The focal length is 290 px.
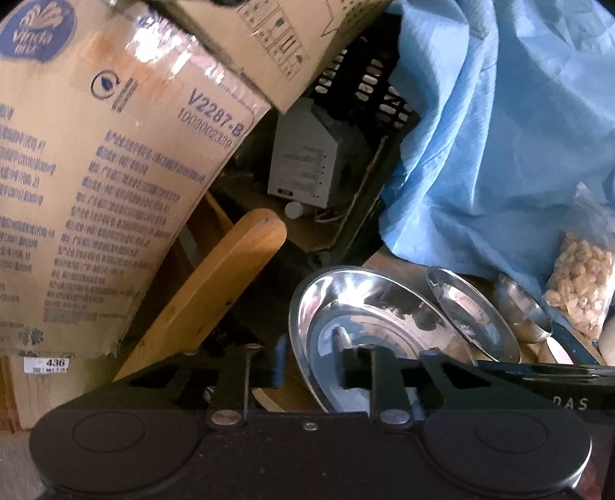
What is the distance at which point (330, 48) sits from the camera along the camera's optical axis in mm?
203

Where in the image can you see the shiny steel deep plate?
(369, 327)

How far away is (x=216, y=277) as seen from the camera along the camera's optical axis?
22.0 cm

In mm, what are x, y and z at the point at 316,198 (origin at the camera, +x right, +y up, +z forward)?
(8, 97, 400)

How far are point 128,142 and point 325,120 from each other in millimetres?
295

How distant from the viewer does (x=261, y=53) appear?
0.156 m

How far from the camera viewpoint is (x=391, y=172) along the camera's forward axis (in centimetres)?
27.4

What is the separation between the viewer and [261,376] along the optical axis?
9.6 centimetres

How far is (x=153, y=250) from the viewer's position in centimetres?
19.7

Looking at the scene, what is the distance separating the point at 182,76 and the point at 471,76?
0.899 ft

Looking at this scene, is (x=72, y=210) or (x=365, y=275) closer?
(x=72, y=210)

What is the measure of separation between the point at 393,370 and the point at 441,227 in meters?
0.374

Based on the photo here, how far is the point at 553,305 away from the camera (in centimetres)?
31.7

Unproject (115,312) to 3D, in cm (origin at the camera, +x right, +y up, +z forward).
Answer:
(-16.7, -3.8, 20.3)

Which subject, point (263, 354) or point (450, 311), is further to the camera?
point (450, 311)

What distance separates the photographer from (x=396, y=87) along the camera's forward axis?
24.8 centimetres

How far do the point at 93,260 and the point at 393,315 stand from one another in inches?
8.77

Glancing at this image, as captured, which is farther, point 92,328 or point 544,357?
point 544,357
